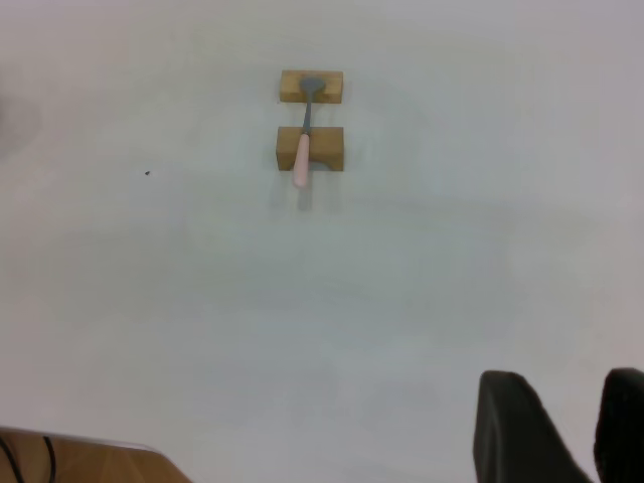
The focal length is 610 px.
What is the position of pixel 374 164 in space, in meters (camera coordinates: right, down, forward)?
(0.054, -0.077, 0.570)

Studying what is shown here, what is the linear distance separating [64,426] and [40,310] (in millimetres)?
101

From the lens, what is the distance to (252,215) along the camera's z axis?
21.48 inches

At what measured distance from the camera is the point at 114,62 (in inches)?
24.95

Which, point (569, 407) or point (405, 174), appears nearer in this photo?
point (569, 407)

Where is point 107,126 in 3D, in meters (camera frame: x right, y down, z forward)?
(-0.202, -0.116, 0.595)

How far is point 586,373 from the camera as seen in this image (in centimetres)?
47.4

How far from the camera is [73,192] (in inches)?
22.04

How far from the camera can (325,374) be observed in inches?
18.76

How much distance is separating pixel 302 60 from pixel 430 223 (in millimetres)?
227

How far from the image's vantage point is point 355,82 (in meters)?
0.619

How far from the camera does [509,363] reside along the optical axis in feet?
1.571

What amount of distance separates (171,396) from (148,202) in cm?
18.0

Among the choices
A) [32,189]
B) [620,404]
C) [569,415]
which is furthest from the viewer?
[32,189]

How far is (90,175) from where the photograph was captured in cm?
56.9

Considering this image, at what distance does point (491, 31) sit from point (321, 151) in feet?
0.823

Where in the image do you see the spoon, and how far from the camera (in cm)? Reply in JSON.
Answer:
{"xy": [304, 151], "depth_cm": 53.6}

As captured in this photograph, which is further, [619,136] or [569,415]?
[619,136]
